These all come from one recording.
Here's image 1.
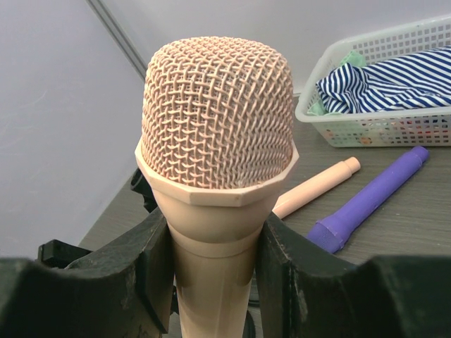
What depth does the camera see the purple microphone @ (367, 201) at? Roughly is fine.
44 centimetres
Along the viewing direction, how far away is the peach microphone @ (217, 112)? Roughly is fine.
8 centimetres
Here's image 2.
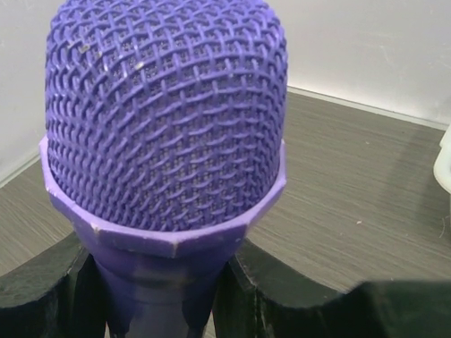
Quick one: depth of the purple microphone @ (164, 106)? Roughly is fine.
6 centimetres
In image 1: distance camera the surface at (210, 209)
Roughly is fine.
9 centimetres
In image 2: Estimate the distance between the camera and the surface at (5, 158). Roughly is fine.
64 centimetres
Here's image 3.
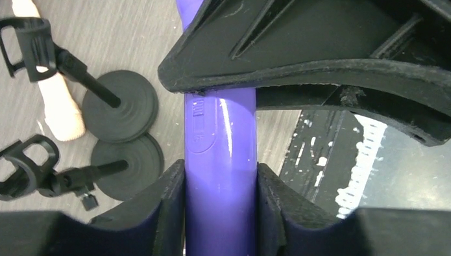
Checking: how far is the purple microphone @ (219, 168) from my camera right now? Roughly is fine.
11 centimetres
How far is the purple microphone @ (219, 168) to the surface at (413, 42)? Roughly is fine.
8 centimetres
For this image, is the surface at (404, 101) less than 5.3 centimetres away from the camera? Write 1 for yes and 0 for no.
0
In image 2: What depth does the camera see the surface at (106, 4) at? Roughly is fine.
7 centimetres
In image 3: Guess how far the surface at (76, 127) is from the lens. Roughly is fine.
40 centimetres
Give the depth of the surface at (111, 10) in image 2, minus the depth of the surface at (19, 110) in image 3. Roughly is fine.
-37 centimetres
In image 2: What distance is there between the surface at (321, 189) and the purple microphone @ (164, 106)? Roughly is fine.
44 centimetres
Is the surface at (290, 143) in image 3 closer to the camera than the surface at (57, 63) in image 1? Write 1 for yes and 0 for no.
1
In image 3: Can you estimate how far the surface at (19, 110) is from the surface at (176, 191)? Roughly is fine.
46 centimetres
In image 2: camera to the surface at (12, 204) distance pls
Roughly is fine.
50 centimetres
